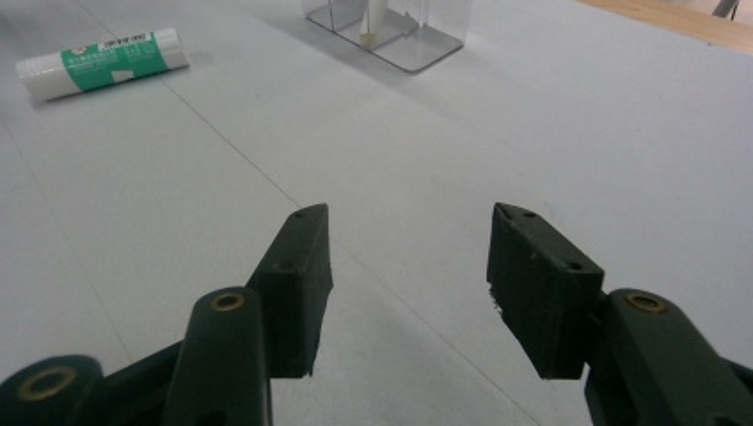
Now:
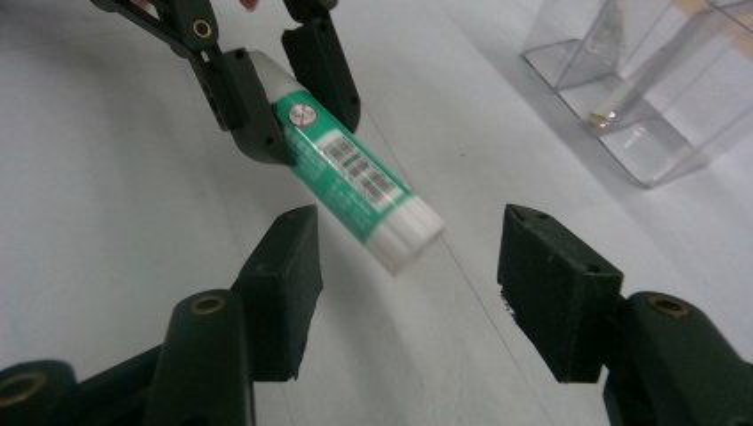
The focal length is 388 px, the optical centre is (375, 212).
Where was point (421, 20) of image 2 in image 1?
[218, 17]
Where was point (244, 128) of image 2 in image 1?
moved
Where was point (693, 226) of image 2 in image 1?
[458, 88]
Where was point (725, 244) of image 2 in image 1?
[484, 92]
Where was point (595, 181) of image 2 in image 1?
[375, 82]
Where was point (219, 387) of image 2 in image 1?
on the gripper
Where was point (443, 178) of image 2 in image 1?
[241, 115]
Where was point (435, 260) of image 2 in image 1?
[238, 171]
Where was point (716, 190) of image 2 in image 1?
[475, 61]
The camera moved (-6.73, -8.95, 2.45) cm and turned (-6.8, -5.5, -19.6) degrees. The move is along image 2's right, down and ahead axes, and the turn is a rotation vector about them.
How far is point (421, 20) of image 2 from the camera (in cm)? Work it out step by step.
In image 1: (218, 17)
Lens distortion: small
Corrected for the turn = (218, 17) rotated by (6.8, 5.5, 19.6) degrees = (334, -76)
Parallax in y = -76 − 20 = -96 px
Pixels from centre = -76 − 212 = -288 px
Depth = (focal length × move down − pixels from centre × move ahead) ÷ parallax = (388 × (-8.95) − (-288) × 2.45) ÷ (-96) = (-3472.6 − (-705.6)) ÷ (-96) = -2767 ÷ (-96) = 28.8 cm
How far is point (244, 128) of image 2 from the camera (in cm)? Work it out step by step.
In image 1: it moved, so can't triangulate
Depth ≈ 12.4 cm
